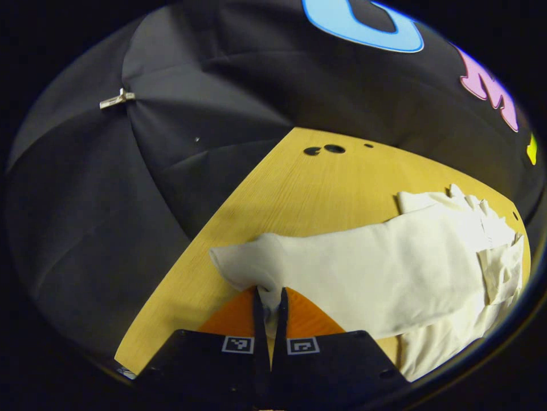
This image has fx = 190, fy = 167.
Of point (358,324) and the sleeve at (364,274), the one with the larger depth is the sleeve at (364,274).
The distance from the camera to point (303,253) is 18.6 cm.
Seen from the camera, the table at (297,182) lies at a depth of 30.7 cm.
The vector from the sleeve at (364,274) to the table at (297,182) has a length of 19.8 cm.
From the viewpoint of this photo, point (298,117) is 47.9 cm away.
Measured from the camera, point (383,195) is 28.0 cm away.
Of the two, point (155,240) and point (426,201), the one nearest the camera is point (426,201).
